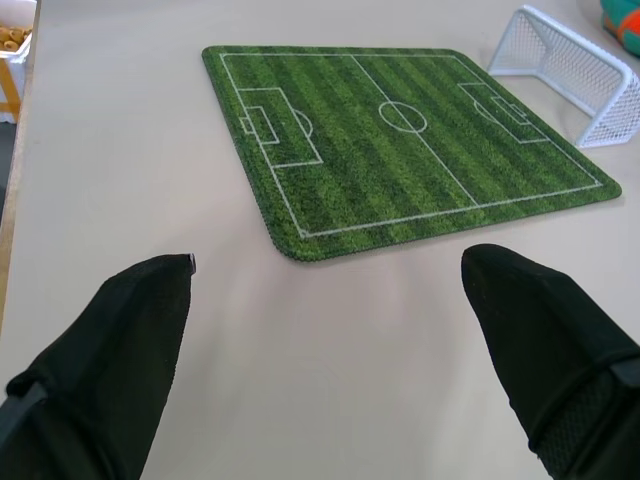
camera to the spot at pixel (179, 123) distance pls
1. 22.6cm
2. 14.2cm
1. 22.6cm

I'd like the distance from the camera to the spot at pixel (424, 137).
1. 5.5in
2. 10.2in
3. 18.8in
2. 10.2in

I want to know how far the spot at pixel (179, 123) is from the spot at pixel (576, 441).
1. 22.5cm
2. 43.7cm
1. 22.5cm

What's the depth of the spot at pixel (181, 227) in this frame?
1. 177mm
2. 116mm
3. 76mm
1. 177mm

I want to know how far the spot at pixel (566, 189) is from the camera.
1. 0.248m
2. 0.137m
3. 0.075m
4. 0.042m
1. 0.248m

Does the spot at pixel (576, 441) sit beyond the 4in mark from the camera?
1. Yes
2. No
2. No

